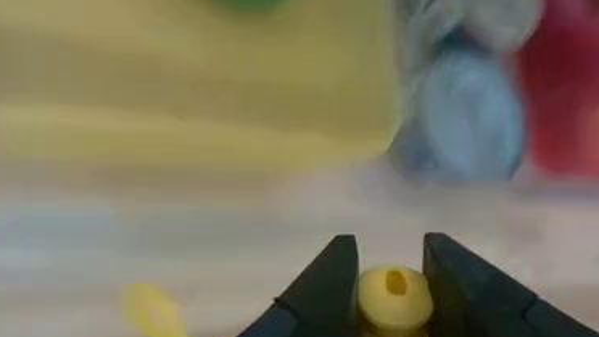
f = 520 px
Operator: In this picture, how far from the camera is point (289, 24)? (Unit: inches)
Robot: It's 11.9 inches away.
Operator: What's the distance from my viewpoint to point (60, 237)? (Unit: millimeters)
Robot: Estimated at 226 millimeters.
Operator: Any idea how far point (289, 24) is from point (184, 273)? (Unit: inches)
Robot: That's roughly 5.9 inches.
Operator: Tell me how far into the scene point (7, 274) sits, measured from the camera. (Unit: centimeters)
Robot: Maybe 21.5 centimeters.
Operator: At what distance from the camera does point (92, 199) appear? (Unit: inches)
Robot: Close to 9.3 inches.
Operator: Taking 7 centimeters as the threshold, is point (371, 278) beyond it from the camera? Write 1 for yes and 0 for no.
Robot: 1
